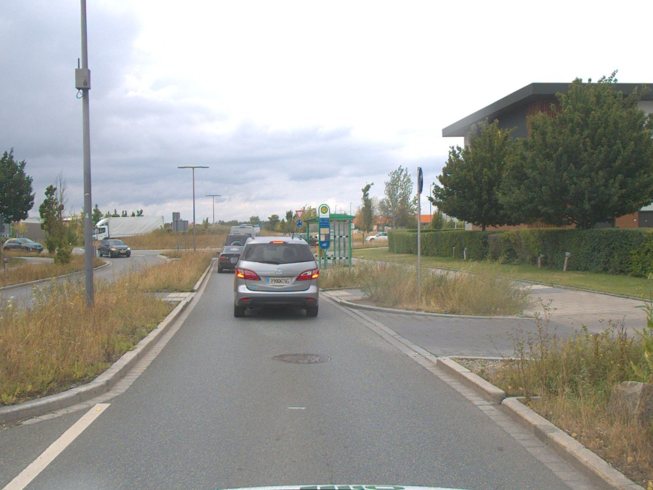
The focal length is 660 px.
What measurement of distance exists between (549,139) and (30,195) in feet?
141

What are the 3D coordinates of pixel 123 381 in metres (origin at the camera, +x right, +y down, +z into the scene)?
(-2.19, 1.41, 7.11)

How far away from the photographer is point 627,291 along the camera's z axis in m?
15.1

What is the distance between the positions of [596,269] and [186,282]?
43.9ft

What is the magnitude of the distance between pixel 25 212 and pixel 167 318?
44.2m

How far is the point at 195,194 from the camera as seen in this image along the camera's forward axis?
5450cm

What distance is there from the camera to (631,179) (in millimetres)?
21605

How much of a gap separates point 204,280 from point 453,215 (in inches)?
556

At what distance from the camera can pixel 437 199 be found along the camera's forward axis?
34762 mm

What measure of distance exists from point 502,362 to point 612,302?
6.80m

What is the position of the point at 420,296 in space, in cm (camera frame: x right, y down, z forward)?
(216, 112, 1515)

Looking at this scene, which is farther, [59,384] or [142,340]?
[142,340]

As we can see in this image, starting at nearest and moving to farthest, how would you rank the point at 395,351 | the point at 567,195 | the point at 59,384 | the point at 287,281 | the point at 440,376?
the point at 59,384
the point at 440,376
the point at 395,351
the point at 287,281
the point at 567,195

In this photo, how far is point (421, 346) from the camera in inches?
379

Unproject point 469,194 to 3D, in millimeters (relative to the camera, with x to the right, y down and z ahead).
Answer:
(6896, -2315, 31933)

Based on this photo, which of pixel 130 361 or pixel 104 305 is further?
pixel 104 305

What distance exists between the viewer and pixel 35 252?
57.5m

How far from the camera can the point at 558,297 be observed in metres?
15.0

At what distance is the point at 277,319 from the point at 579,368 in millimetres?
7138

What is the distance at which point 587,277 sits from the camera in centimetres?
1918

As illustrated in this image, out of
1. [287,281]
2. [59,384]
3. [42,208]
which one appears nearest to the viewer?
[59,384]

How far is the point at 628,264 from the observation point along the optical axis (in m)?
20.5

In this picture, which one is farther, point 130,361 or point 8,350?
point 130,361
